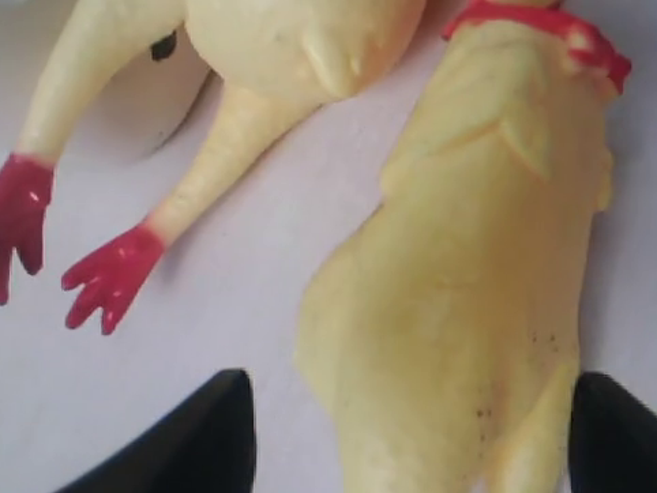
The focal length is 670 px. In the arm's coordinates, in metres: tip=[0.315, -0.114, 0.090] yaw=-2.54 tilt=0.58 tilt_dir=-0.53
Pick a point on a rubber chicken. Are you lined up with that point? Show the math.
Rubber chicken: at (438, 350)
Where the gripper would land: (445, 406)
Offset right in the picture: about -0.002 m
Offset up in the picture: about 0.012 m
Picture right, in the arm's axes = (cos(yaw), sin(yaw)) = (cos(-2.54), sin(-2.54)) = (-0.824, -0.566)
Picture up, in the arm's axes = (-sin(yaw), cos(yaw)) = (0.566, -0.824)
Move = offset right * picture right + offset up * picture up = -0.002 * (-0.824, -0.566) + 0.012 * (0.566, -0.824) = (0.008, -0.009) m
Goal = tip + move = (0.315, -0.114) + (0.008, -0.009) = (0.323, -0.123) m
Length of the move = sqrt(0.008^2 + (-0.009)^2) = 0.012 m
Lined up (within 0.02 m)? 0.012 < 0.02, so yes
